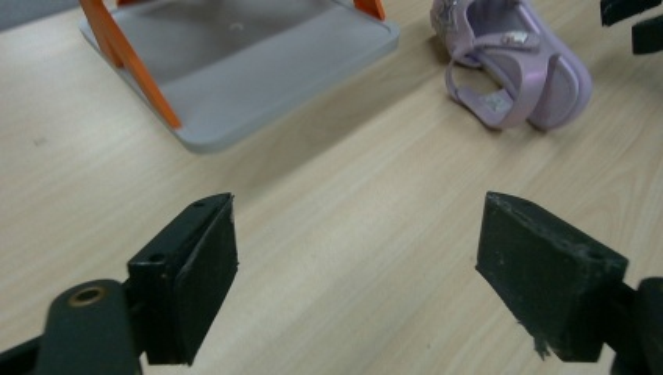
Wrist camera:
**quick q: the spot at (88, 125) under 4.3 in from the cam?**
no

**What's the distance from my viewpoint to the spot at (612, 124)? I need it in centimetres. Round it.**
28

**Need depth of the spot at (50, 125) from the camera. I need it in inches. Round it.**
11

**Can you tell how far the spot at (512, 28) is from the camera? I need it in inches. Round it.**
11

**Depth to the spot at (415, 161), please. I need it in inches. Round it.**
10

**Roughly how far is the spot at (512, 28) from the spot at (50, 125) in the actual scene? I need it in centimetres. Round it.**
38

